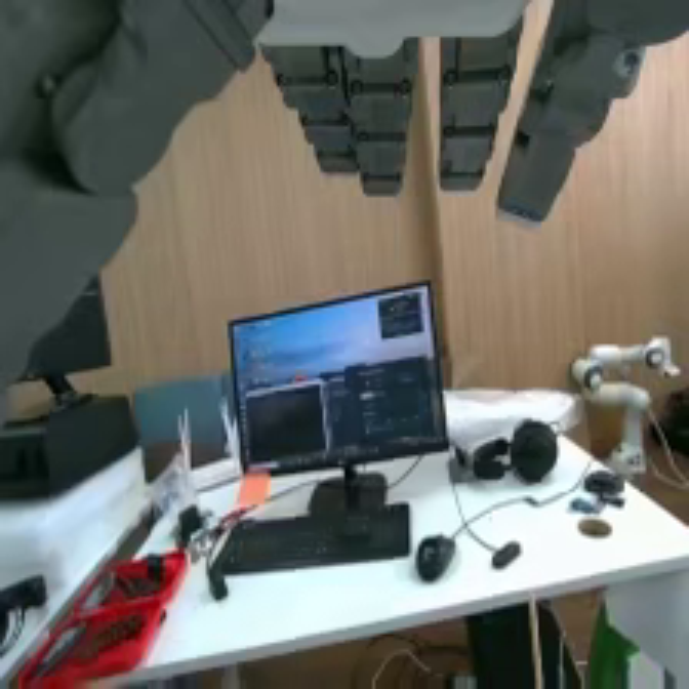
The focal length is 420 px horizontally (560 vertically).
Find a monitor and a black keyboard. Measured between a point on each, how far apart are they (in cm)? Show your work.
Monitor: at (346, 382), depth: about 109.6 cm
Black keyboard: at (379, 533), depth: about 93.3 cm
Difference across the image: about 25.2 cm
Depth difference = 109.6 - 93.3 = 16.3 cm
Total distance = sqrt(difference across the image^2 + depth difference^2) = sqrt(25.2^2 + 16.3^2) = 30.0 cm
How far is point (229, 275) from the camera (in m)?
2.86
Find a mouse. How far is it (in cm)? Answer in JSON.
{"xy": [435, 555], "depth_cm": 80.1}
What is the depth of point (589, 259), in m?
2.58
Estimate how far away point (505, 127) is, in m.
2.46
